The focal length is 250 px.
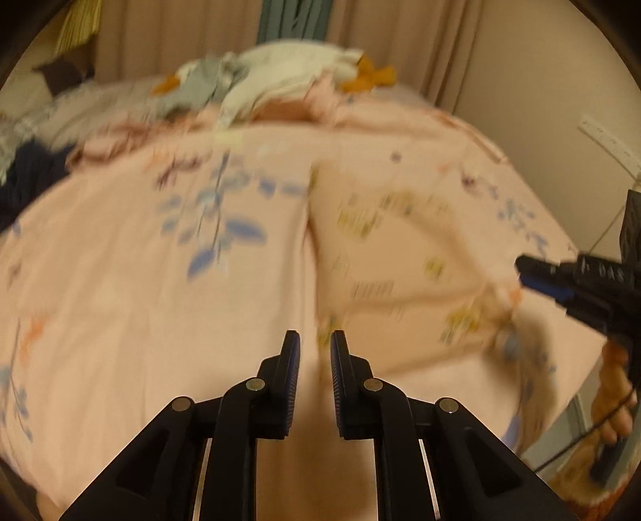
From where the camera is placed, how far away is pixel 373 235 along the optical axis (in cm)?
21.3

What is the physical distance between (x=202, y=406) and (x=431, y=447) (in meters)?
0.07

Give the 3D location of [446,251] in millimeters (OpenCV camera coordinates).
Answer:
(125, -24, 223)

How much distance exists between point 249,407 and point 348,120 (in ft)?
2.04

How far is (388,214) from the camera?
22.9 cm

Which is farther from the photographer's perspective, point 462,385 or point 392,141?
point 392,141

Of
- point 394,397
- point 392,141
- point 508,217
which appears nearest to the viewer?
point 394,397

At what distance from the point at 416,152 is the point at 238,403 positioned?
60.8 centimetres

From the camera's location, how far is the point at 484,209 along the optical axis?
1.268 feet

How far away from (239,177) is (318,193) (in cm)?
14.8

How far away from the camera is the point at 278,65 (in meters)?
0.42

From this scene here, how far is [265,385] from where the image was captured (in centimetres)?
7.3

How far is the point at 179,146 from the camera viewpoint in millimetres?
375

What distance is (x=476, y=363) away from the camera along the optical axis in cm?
17.9

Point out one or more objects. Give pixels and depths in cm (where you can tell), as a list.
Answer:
- pink bedsheet (119, 301): 16.6 cm
- wall (560, 80)
- peach garment (392, 256): 20.3 cm

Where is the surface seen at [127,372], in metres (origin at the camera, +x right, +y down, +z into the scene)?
(-0.143, 0.072, 0.131)

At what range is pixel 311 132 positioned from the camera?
456mm

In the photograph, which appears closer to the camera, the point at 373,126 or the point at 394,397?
the point at 394,397
